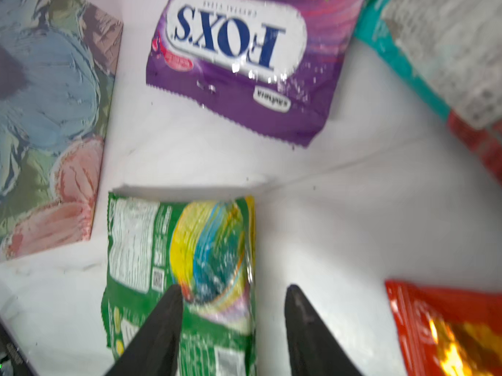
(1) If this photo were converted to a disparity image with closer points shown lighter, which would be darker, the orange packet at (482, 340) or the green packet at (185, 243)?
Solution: The green packet.
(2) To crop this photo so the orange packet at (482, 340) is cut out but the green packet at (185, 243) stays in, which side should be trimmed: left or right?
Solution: Right.
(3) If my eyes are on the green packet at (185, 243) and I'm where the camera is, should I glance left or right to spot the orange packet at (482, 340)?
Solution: Right.
